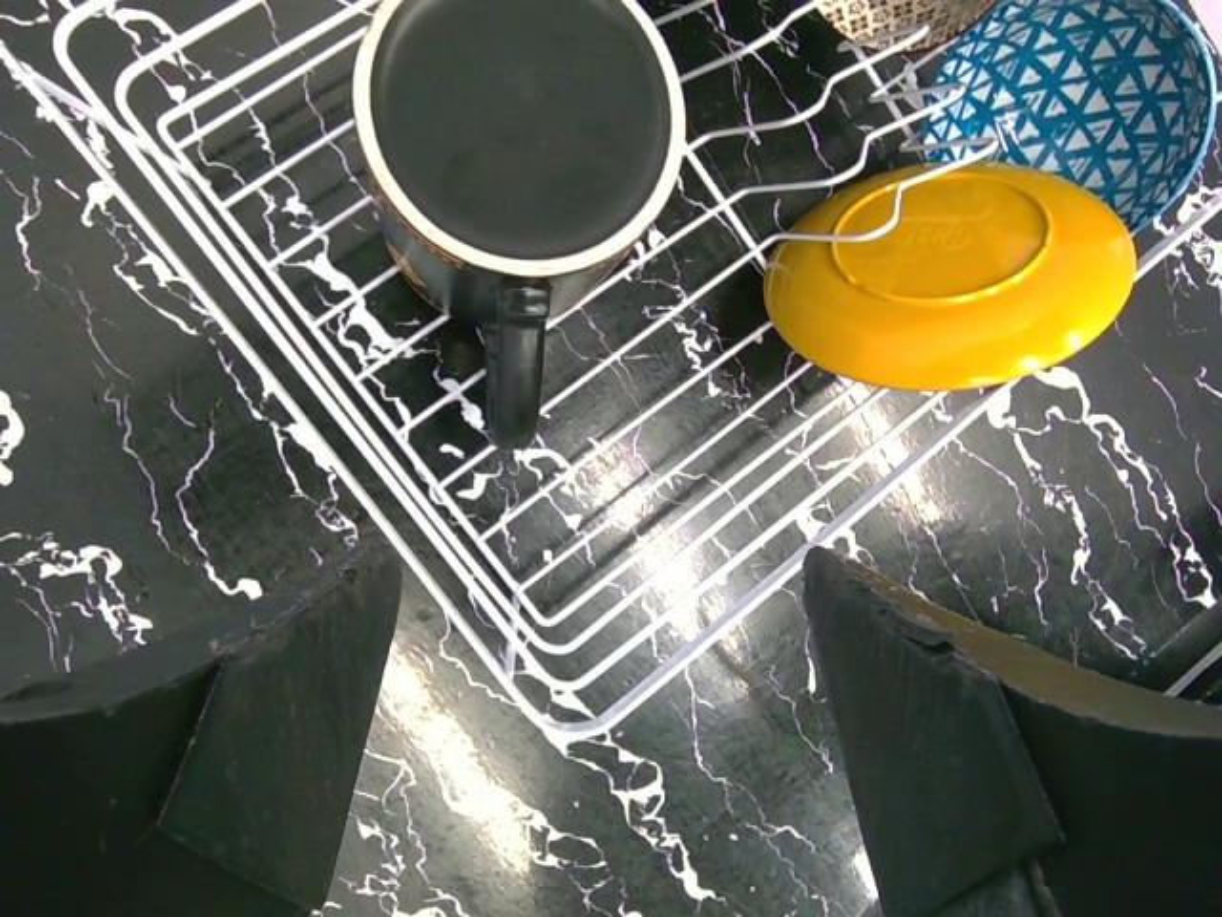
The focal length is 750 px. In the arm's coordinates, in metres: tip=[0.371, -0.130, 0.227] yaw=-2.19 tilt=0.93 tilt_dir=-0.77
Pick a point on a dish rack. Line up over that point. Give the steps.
Dish rack: pixel (596, 554)
Spot straight below the gripper: (514, 527)
Offset right in the image ≈ 0.041 m
Offset up in the image ≈ -0.013 m
Image right, in the arm's axes = (cos(yaw), sin(yaw)) = (cos(-2.19), sin(-2.19)) = (-0.580, -0.814)
Image up, in the arm's axes = (-sin(yaw), cos(yaw)) = (0.814, -0.580)
Move = offset right × image right + offset up × image up = 0.041 × (-0.580, -0.814) + (-0.013) × (0.814, -0.580) = (-0.034, -0.026) m
Goal = tip + move = (0.371, -0.130) + (-0.034, -0.026) = (0.337, -0.156) m
Length of the move = √((-0.034)² + (-0.026)²) = 0.043 m
Lined up already (within 0.02 m)? 0.043 ≥ 0.02, so no
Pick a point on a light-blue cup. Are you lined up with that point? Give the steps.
Light-blue cup: pixel (1093, 90)
Spot straight below the gripper: (514, 527)
Offset right in the image ≈ 0.236 m
Offset up in the image ≈ 0.194 m
Image right, in the arm's axes = (cos(yaw), sin(yaw)) = (cos(-2.19), sin(-2.19)) = (-0.580, -0.814)
Image up, in the arm's axes = (-sin(yaw), cos(yaw)) = (0.814, -0.580)
Move = offset right × image right + offset up × image up = 0.236 × (-0.580, -0.814) + 0.194 × (0.814, -0.580) = (0.021, -0.305) m
Goal = tip + move = (0.371, -0.130) + (0.021, -0.305) = (0.392, -0.435) m
Length of the move = √(0.021² + (-0.305)²) = 0.306 m
Lined up (within 0.02 m)? 0.306 ≥ 0.02, so no
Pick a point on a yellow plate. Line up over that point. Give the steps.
Yellow plate: pixel (1003, 268)
Spot straight below the gripper: (514, 527)
Offset right in the image ≈ 0.182 m
Offset up in the image ≈ 0.109 m
Image right, in the arm's axes = (cos(yaw), sin(yaw)) = (cos(-2.19), sin(-2.19)) = (-0.580, -0.814)
Image up, in the arm's axes = (-sin(yaw), cos(yaw)) = (0.814, -0.580)
Move = offset right × image right + offset up × image up = 0.182 × (-0.580, -0.814) + 0.109 × (0.814, -0.580) = (-0.017, -0.211) m
Goal = tip + move = (0.371, -0.130) + (-0.017, -0.211) = (0.354, -0.341) m
Length of the move = √((-0.017)² + (-0.211)²) = 0.212 m
Lined up already (within 0.02 m)? 0.212 ≥ 0.02, so no
